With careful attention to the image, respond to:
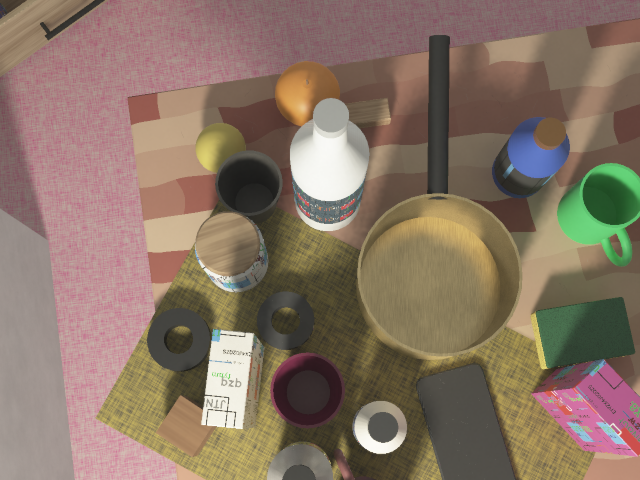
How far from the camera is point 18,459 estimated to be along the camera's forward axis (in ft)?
4.635

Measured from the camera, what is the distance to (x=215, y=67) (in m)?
1.858

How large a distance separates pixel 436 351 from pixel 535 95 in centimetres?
32.4

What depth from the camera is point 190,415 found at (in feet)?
3.242

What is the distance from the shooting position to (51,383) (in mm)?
1657

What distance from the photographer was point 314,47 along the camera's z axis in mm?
1866

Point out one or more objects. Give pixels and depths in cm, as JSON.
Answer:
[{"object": "cup", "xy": [249, 185], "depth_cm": 107.9}]

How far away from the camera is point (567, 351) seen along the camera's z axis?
3.330ft

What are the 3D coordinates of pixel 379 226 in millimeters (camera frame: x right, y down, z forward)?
(63, -14, 1002)

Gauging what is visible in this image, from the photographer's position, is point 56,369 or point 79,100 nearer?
point 56,369

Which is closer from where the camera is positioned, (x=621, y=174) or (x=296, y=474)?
(x=296, y=474)

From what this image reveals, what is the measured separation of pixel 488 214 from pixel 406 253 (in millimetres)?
121

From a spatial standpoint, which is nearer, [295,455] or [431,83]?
[295,455]

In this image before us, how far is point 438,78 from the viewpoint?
984mm

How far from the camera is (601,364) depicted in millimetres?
869

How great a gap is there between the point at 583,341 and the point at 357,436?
27.0 centimetres

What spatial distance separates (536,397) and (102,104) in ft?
3.734

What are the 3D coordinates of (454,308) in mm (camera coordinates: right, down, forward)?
(150, 77, 1052)
